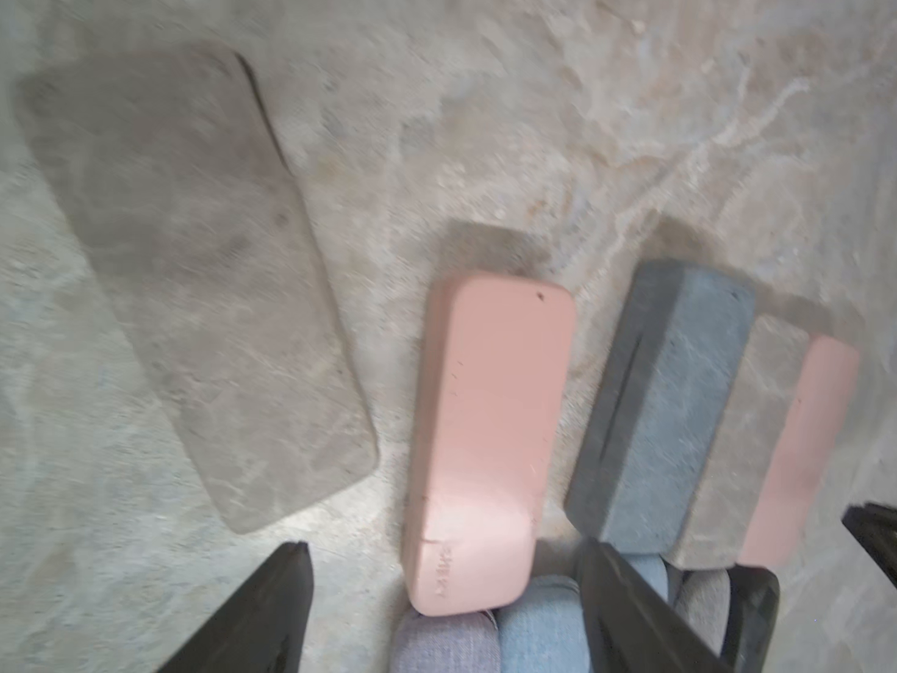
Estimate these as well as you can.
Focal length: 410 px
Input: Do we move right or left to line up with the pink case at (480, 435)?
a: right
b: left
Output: a
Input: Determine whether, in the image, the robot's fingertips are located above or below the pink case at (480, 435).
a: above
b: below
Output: b
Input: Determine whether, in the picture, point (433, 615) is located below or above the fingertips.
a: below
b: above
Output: a
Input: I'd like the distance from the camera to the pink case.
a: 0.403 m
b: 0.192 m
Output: b
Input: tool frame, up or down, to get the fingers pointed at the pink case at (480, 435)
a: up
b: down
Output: b
